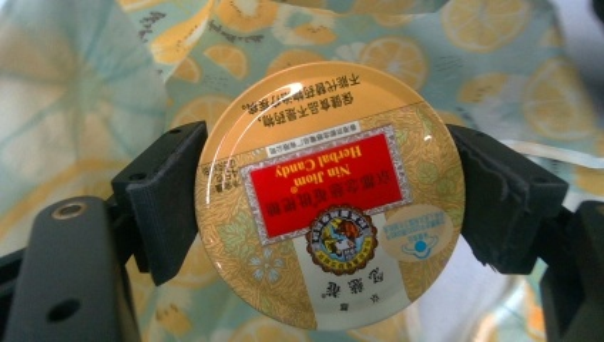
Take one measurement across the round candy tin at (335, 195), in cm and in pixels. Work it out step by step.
Real size ≈ 6.4 cm
Endpoints: (195, 195), (463, 195)
Size in the image = 463 - 195 = 268 px
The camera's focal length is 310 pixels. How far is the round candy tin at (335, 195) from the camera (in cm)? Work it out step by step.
Distance from the camera = focal length × real size / size in the image = 310 × 6.4 / 268 = 7.4 cm
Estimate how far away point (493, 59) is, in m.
0.20
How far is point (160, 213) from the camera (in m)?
0.07
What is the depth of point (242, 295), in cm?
7.3
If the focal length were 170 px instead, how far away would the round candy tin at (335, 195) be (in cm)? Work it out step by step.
Distance from the camera = focal length × real size / size in the image = 170 × 6.4 / 268 = 4.1 cm
